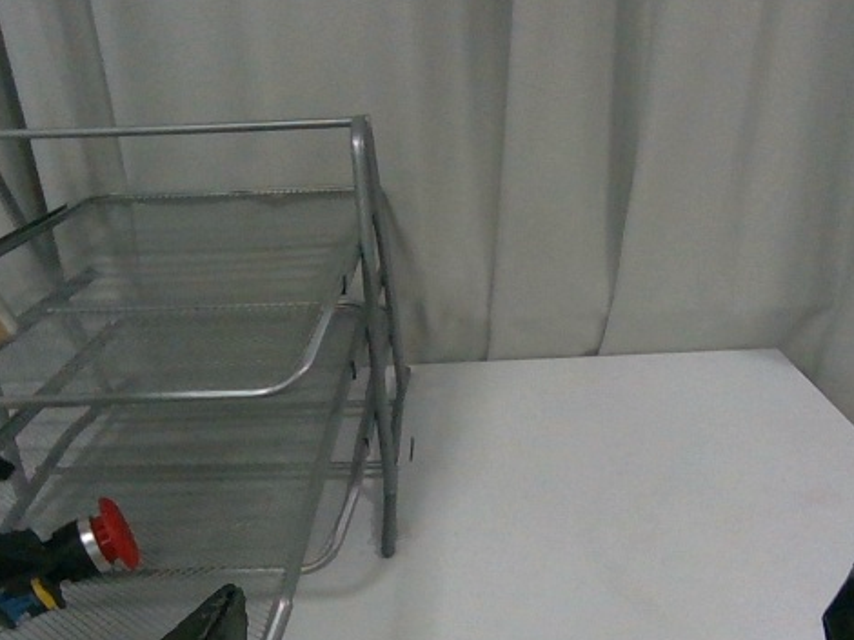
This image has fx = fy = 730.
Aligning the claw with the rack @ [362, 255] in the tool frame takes 7.2 centimetres left and 7.7 centimetres down.
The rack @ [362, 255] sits 42.0 centimetres from the gripper's fingertips.
